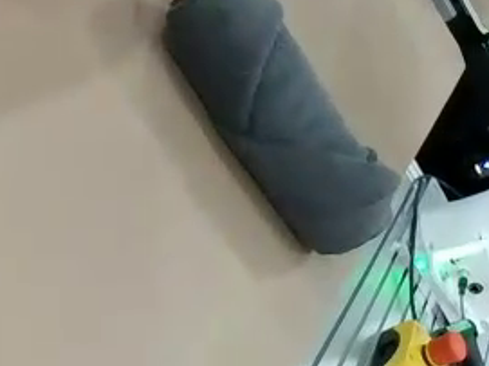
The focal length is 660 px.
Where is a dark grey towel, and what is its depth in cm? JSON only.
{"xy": [228, 40], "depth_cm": 39.3}
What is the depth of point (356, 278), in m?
0.804
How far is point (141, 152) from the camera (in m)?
0.378
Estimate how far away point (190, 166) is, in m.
0.408
